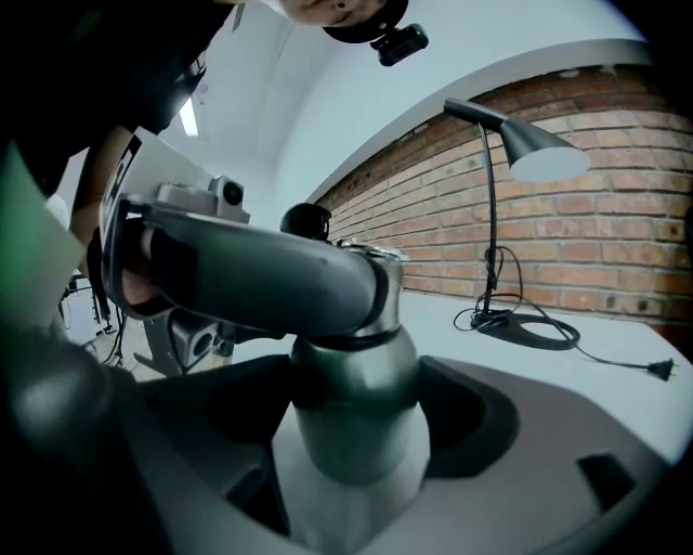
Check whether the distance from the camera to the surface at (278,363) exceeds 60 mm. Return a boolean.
True

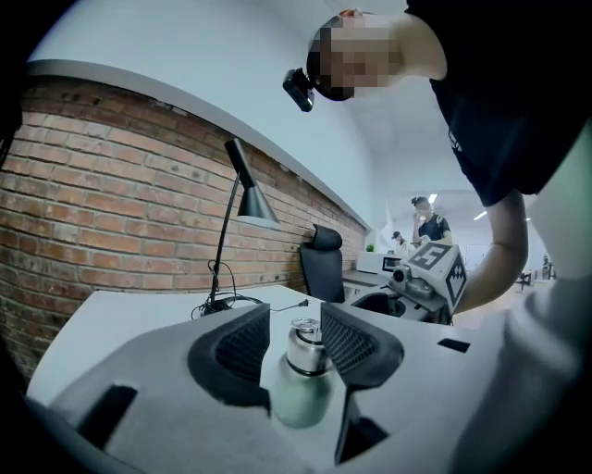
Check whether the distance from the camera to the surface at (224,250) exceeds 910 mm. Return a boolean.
False

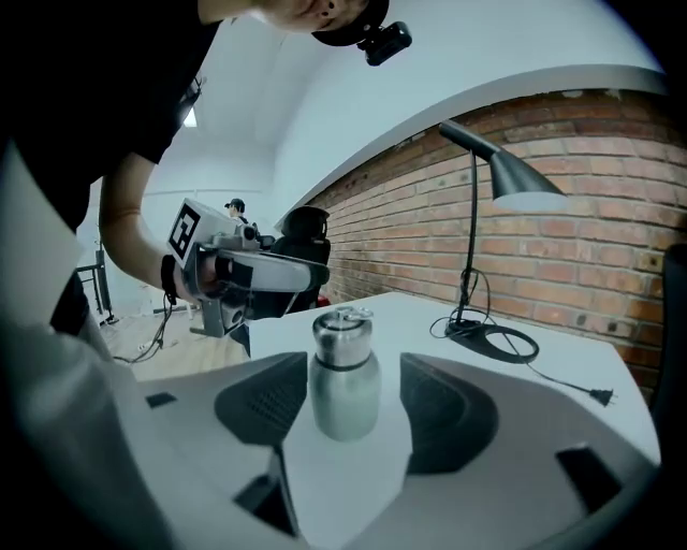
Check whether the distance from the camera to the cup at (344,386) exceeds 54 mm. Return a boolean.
True

